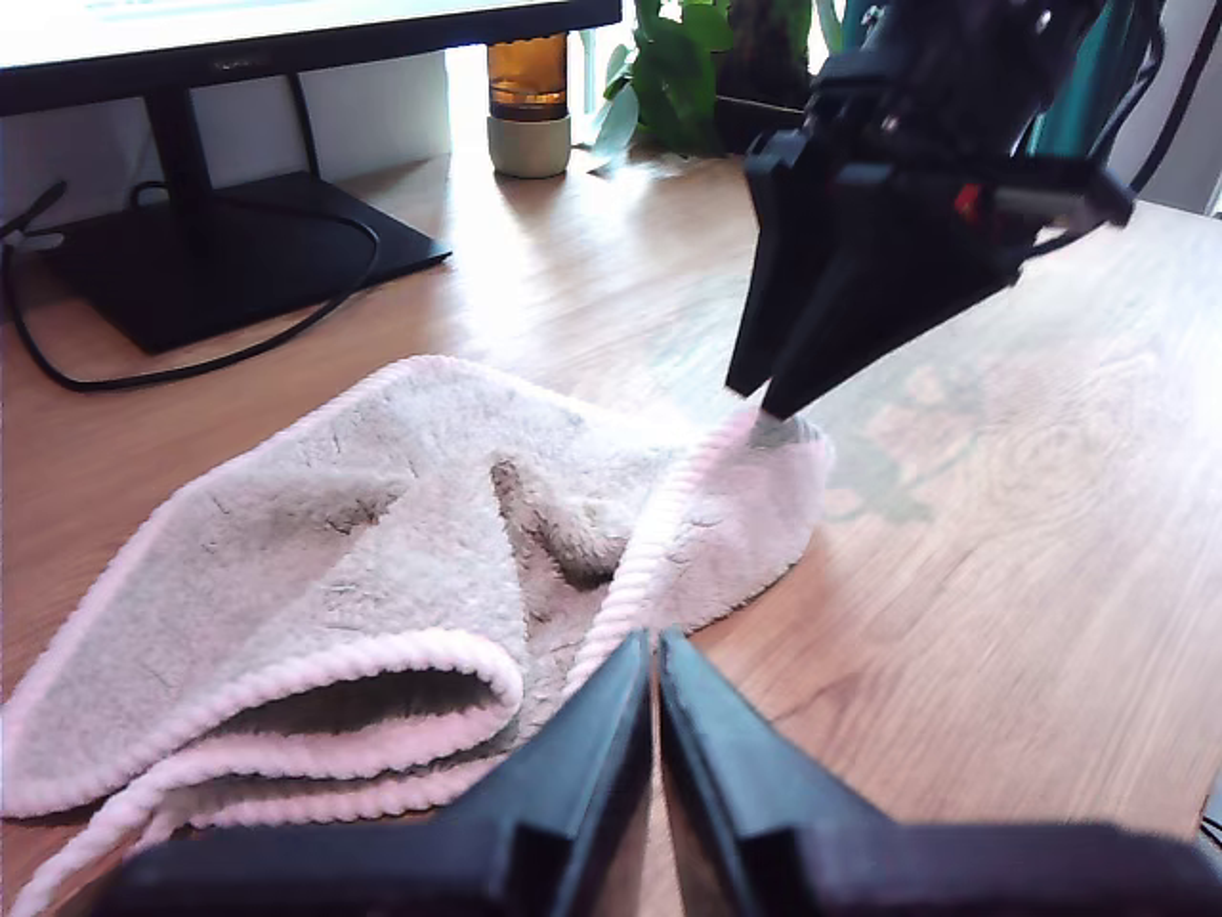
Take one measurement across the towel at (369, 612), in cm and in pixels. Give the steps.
Actual span ≈ 26.3 cm
Endpoints: (22, 817), (679, 430)
Span in the image = sqrt((679 - 22)^2 + (817 - 430)^2) = 763 px
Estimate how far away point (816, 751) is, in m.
0.251
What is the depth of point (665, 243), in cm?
56.1
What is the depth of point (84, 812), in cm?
22.8
